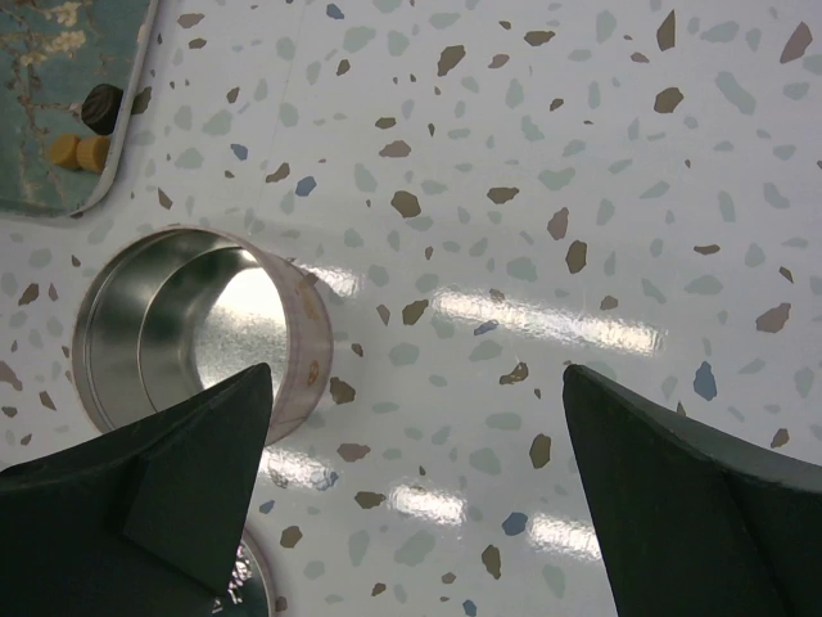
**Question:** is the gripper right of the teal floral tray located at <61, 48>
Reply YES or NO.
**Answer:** YES

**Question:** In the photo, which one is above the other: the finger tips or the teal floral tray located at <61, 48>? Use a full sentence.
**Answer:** In the photo, the teal floral tray located at <61, 48> is above the finger tips.

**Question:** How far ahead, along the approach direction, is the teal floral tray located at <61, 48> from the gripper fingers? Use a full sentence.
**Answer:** Along the gripper's pointing direction, the teal floral tray located at <61, 48> lies ahead of the fingertips by 313 millimetres.

